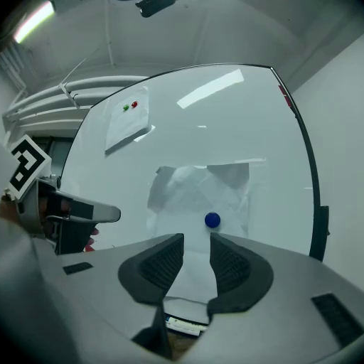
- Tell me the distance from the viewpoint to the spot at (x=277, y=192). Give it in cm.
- It's about 16.4 centimetres away.
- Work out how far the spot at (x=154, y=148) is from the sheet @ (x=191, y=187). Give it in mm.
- Close to 155 millimetres.
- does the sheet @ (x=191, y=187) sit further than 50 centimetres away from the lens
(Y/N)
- N
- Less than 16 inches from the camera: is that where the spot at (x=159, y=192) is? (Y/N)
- Y
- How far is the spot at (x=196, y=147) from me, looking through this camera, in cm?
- 24.3 centimetres.
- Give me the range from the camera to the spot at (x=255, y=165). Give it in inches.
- Around 7.5 inches.
